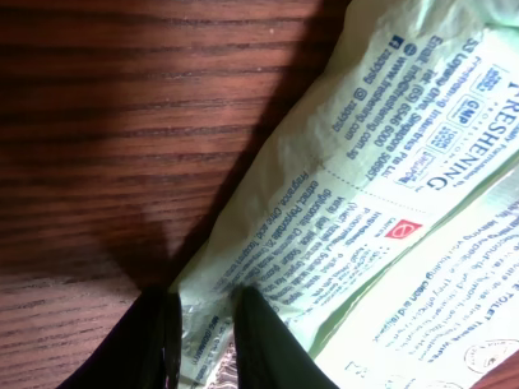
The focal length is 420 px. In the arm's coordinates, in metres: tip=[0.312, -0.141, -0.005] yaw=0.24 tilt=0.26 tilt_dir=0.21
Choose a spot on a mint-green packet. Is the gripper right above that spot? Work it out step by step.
Mint-green packet: at (412, 234)
Going straight down, the gripper lands at: (198, 306)
Error right in the picture ≈ 0.045 m
Error up in the picture ≈ 0.019 m
Picture right, in the arm's axes = (cos(yaw), sin(yaw)) = (cos(0.24), sin(0.24)) = (0.971, 0.238)
Picture up, in the arm's axes = (-sin(yaw), cos(yaw)) = (-0.238, 0.971)
Move = error right × picture right + error up × picture up = 0.045 × (0.971, 0.238) + 0.019 × (-0.238, 0.971) = (0.039, 0.029) m
Target = tip + move = (0.312, -0.141) + (0.039, 0.029) = (0.351, -0.112) m
Distance to move = √(0.039² + 0.029²) = 0.049 m
Lined up (within 0.02 m)? 0.049 ≥ 0.02, so no
